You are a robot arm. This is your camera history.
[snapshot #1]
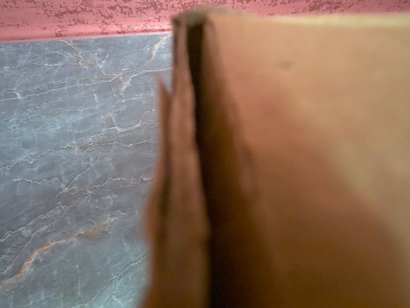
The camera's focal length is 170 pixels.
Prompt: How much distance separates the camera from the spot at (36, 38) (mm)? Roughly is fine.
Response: 260

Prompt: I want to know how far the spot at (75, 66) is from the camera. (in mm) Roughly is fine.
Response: 227

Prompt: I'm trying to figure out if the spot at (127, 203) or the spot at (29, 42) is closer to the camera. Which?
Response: spot at (127, 203)

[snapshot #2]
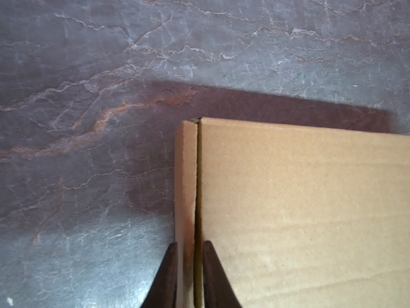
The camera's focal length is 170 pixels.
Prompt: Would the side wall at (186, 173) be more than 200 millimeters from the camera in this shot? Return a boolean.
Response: False

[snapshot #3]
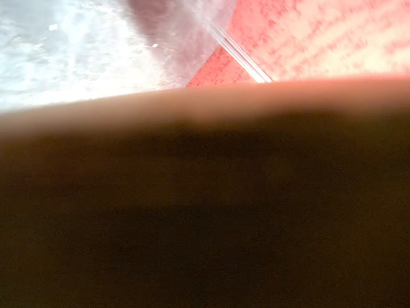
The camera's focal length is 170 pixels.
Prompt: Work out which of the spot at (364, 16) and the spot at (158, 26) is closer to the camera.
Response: spot at (158, 26)

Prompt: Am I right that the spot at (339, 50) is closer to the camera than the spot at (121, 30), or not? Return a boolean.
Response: False

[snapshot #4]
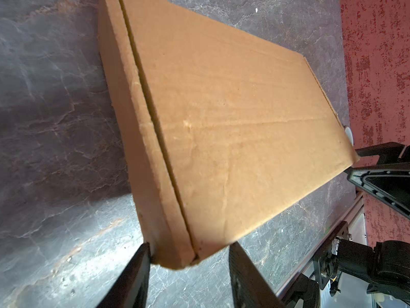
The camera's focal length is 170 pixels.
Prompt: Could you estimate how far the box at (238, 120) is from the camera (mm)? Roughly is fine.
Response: 125

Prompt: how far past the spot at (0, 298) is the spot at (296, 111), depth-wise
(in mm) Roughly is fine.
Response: 90

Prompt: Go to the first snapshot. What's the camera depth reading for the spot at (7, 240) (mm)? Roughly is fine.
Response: 152

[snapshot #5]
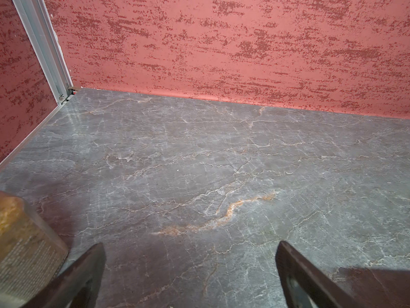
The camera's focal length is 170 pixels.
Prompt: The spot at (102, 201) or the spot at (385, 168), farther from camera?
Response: spot at (385, 168)

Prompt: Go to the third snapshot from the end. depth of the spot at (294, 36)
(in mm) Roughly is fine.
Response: 500

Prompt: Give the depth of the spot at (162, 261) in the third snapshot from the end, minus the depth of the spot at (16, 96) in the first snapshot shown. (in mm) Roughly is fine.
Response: -136

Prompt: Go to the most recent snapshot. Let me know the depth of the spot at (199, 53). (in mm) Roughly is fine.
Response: 382

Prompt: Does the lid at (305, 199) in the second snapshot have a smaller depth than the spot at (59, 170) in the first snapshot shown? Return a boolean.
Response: True

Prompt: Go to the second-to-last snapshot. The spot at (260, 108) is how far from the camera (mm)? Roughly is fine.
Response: 148

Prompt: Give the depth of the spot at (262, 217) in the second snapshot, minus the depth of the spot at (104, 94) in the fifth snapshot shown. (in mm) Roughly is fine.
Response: -262

